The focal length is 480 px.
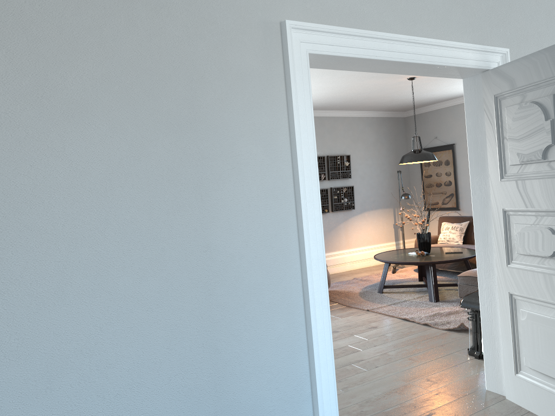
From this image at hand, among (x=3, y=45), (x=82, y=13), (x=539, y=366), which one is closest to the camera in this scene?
(x=3, y=45)

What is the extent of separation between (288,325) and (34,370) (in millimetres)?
1031

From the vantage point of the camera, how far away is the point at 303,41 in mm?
2235

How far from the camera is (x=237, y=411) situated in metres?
2.04

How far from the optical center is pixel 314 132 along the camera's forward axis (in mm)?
2261

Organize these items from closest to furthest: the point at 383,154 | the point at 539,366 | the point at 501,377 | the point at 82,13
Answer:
the point at 82,13 → the point at 539,366 → the point at 501,377 → the point at 383,154

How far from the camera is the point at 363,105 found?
790 cm

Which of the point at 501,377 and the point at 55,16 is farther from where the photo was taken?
the point at 501,377

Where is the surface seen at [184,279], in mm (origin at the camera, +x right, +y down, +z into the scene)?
(-377, 300, 1938)

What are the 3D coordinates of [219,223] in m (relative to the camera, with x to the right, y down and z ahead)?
(-0.25, 0.08, 2.02)

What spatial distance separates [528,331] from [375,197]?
5.89 metres

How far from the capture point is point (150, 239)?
1.87m

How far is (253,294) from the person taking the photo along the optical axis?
210 cm

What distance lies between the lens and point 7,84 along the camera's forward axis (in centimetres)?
164

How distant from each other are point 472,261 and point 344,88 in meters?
2.88

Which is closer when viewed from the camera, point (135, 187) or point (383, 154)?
point (135, 187)

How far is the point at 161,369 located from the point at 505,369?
7.38 feet

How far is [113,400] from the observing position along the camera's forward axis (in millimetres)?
1788

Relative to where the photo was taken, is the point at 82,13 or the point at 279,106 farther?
the point at 279,106

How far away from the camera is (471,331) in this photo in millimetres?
3829

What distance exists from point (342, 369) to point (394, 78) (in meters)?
3.79

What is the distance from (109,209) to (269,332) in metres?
0.88

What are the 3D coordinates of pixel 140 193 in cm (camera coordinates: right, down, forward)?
(-53, -5, 186)
